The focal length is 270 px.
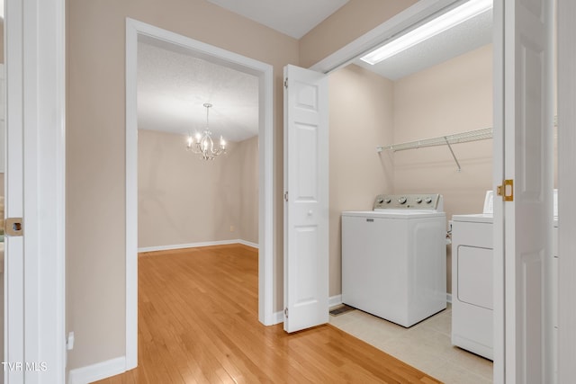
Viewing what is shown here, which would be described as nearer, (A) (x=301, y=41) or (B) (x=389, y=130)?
(A) (x=301, y=41)

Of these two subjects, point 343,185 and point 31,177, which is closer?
point 31,177

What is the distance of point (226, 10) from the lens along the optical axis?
2.10 meters

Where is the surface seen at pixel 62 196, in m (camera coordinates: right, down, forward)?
(-0.83, 0.02, 0.98)

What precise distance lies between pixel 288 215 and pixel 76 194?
1.36m

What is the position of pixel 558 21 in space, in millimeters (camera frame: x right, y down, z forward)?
(955, -604, 945)

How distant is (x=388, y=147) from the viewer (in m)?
3.09

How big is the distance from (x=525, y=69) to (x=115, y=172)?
2.10 meters

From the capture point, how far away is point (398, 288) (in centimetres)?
226

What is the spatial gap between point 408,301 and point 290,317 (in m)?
0.98

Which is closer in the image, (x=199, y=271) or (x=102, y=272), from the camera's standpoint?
(x=102, y=272)

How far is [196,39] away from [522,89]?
196 cm

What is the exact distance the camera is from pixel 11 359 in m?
0.84

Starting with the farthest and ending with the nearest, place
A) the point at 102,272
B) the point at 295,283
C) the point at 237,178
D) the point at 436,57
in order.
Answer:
the point at 237,178, the point at 436,57, the point at 295,283, the point at 102,272

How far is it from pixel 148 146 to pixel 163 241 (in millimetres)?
2038

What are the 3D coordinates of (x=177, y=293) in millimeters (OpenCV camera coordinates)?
(-1231, 1135, 2986)

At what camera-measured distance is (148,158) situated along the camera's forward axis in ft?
18.3

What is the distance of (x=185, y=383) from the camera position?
1.52 metres

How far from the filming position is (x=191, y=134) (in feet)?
18.9

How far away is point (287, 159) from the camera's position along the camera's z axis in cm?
213

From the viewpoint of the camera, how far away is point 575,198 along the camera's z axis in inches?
36.5

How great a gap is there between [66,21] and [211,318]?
227cm

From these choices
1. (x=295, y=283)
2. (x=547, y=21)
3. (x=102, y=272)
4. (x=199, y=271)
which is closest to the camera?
(x=547, y=21)
